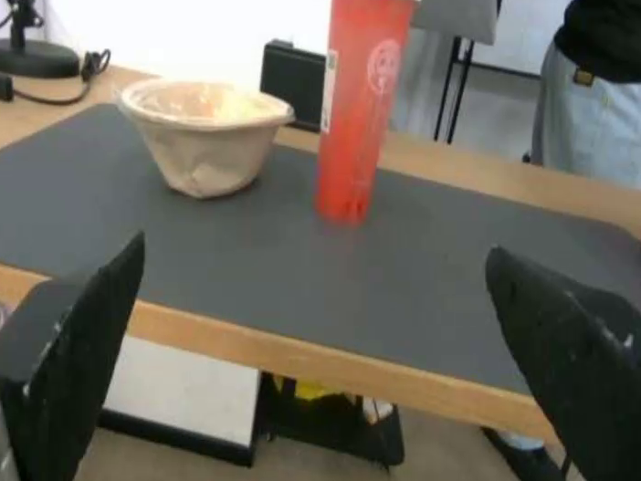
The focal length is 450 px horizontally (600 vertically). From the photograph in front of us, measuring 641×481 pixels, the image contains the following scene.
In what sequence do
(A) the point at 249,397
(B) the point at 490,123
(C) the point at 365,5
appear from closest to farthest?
(C) the point at 365,5 < (A) the point at 249,397 < (B) the point at 490,123

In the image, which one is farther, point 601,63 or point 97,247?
point 601,63

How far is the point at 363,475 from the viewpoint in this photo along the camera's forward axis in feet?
4.191

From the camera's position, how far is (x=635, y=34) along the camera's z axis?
3.963 ft

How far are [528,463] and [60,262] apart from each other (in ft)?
4.808

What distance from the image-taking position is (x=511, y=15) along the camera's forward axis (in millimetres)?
2813

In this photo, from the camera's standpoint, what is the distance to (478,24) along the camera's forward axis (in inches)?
74.27

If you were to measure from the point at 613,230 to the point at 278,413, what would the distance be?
37.00 inches

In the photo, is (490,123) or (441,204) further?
(490,123)

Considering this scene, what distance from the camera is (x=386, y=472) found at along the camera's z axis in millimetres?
1304

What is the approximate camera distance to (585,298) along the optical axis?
3.85 inches

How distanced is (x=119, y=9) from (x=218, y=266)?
72.1cm

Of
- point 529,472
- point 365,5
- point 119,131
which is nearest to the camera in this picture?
point 365,5

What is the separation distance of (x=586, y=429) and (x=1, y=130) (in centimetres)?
56.6

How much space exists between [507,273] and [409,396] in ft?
0.612

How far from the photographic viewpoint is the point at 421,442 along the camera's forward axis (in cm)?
143.6

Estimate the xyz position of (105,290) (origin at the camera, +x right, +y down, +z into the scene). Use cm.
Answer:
(-5.1, 0.9, 9.9)

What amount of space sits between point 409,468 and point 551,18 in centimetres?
235.6

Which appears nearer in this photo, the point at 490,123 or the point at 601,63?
the point at 601,63

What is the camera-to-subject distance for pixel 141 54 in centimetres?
88.5

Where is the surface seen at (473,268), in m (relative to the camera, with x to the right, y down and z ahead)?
(0.143, 0.020, 0.434)

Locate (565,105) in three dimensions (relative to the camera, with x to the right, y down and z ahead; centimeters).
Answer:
(69.4, -28.8, 133.8)

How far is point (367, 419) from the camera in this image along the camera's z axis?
4.535 feet
